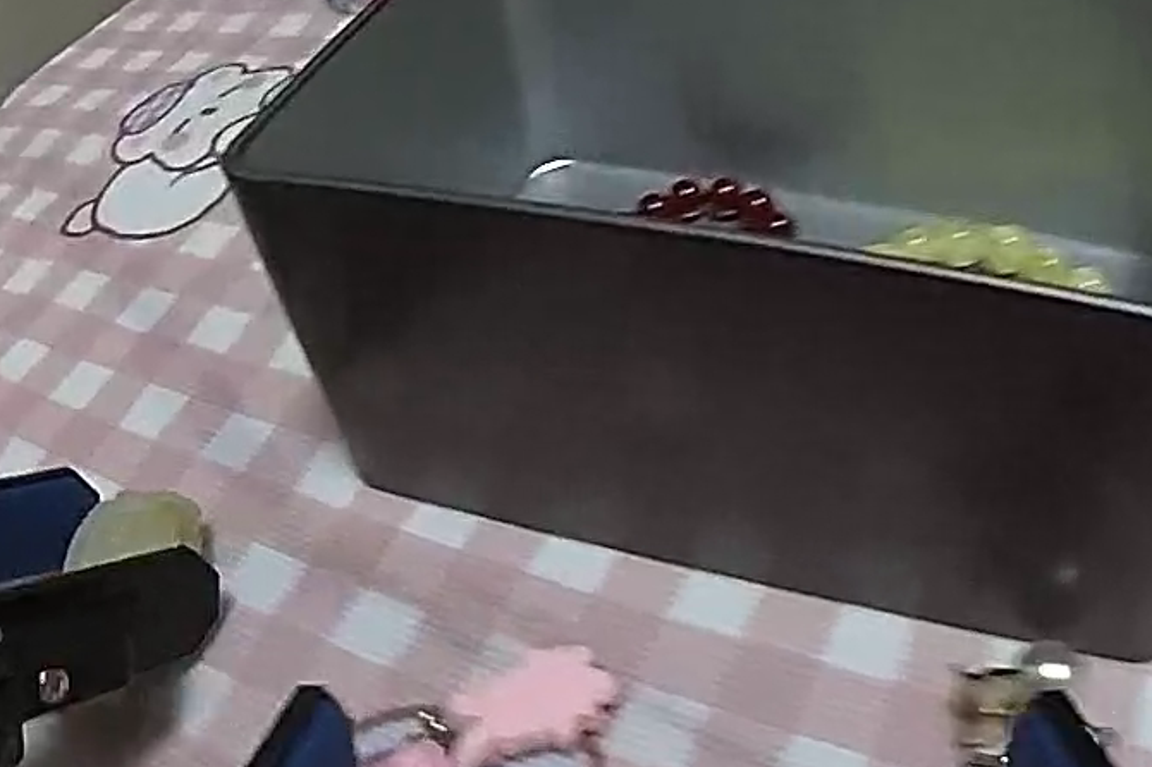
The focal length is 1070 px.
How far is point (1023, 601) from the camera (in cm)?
14.5
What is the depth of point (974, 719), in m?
0.144
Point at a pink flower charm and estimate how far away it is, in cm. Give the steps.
Position in the image: (544, 704)
Endpoints: (454, 723), (617, 683)
Size in pixels = √((617 − 454)² + (723 − 683)²) = 168 px
True size ≈ 2.4 cm
Depth = focal length × true size / size in pixels = 1070 × 2.4 / 168 = 15.3 cm
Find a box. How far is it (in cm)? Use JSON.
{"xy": [821, 417], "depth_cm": 13.0}
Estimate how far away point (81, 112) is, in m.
0.283
